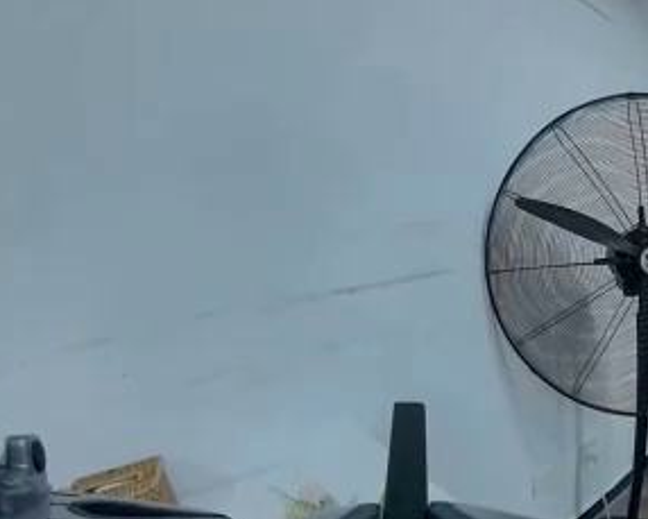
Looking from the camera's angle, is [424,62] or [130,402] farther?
[424,62]

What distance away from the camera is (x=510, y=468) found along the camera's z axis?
2.366ft

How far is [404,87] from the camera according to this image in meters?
0.739

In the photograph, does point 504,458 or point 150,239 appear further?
point 504,458

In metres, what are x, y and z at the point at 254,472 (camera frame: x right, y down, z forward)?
(-0.148, 0.391, 0.580)

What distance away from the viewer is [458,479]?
0.678 metres

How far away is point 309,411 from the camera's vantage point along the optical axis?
2.031 feet

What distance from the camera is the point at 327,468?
54.9 centimetres

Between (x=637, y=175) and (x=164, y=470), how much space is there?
1141mm

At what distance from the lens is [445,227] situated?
73.2 centimetres

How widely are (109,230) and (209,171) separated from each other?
0.638 ft

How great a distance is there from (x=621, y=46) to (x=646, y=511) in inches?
78.33

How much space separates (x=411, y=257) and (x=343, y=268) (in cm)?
15.1

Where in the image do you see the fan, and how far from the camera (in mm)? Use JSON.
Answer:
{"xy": [642, 250], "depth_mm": 525}

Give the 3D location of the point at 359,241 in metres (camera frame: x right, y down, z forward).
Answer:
(0.067, -0.036, 0.679)

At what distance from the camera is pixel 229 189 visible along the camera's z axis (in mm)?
630

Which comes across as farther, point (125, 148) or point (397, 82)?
point (397, 82)

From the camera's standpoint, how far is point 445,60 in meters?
0.778
